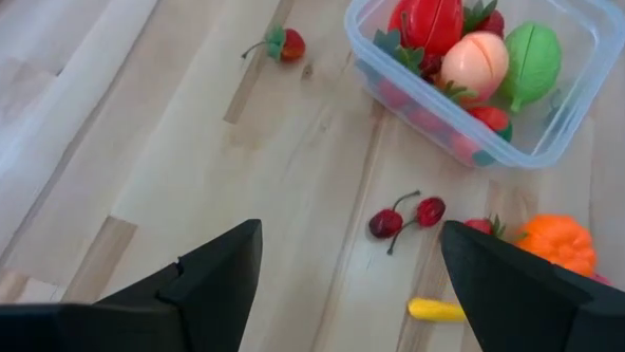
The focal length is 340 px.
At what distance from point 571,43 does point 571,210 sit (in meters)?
0.163

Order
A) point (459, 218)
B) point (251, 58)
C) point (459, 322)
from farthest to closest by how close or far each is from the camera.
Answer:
point (251, 58), point (459, 218), point (459, 322)

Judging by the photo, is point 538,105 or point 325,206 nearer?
point 325,206

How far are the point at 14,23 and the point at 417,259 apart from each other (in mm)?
368

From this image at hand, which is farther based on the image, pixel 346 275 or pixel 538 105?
pixel 538 105

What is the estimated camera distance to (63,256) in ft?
0.763

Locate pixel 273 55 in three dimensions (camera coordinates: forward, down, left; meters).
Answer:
(0.289, -0.102, 0.032)

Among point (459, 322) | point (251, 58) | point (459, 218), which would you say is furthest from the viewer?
point (251, 58)

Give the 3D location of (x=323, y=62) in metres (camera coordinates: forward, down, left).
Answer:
(0.294, -0.097, -0.010)

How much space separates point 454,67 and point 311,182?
13.8 cm

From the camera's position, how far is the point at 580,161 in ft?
0.939

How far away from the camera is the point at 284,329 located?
0.230 meters

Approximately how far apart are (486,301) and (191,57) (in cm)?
27.9

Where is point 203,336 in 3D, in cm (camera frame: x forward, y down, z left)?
(6.7, 3.1, 2.1)

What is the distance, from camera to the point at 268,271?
0.789ft

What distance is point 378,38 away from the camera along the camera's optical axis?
0.260 meters

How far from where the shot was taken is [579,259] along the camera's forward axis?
0.222 m

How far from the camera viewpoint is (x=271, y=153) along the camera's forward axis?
26.6 cm

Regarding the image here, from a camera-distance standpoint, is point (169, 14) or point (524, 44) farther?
point (169, 14)

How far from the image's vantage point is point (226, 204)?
0.825ft

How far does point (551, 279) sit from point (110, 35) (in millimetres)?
335

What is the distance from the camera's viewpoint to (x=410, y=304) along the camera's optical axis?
0.236 meters

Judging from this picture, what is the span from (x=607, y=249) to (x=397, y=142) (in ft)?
0.620
